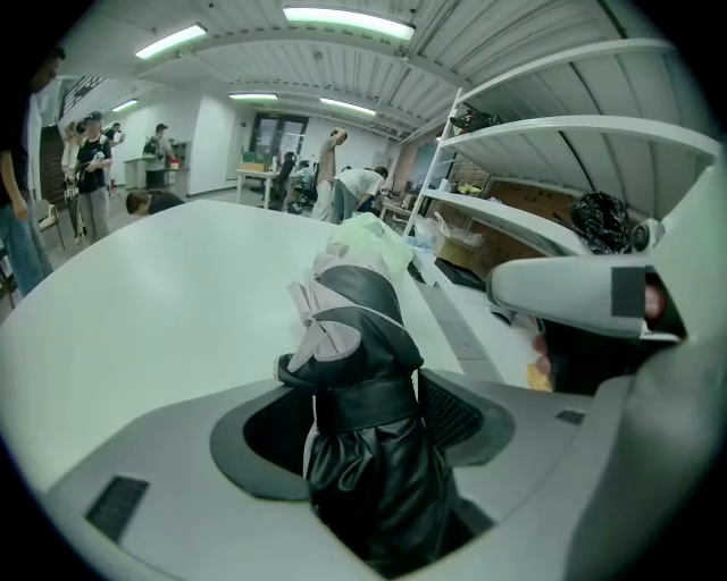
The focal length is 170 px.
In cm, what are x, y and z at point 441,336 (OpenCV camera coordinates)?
(9.3, 5.8, 19.7)

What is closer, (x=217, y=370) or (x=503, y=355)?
(x=217, y=370)

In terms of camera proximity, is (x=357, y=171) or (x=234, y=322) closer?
(x=234, y=322)

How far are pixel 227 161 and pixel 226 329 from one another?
5.313 metres

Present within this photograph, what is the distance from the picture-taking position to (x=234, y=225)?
287mm

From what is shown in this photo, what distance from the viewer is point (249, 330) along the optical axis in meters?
0.128

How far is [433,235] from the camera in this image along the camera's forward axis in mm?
1223

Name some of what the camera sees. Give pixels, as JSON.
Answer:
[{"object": "umbrella", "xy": [358, 342]}]

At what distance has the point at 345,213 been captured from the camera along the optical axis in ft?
6.569

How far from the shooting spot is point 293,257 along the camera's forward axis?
0.254 metres

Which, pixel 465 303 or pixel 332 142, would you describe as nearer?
pixel 465 303

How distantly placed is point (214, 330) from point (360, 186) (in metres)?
2.107

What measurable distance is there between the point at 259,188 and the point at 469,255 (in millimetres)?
3103

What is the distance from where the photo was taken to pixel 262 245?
0.833 ft

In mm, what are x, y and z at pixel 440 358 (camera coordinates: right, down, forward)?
(79, 73, 166)

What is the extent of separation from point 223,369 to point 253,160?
9.882 feet

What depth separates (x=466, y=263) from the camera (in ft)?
3.460

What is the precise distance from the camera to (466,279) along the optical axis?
821 millimetres
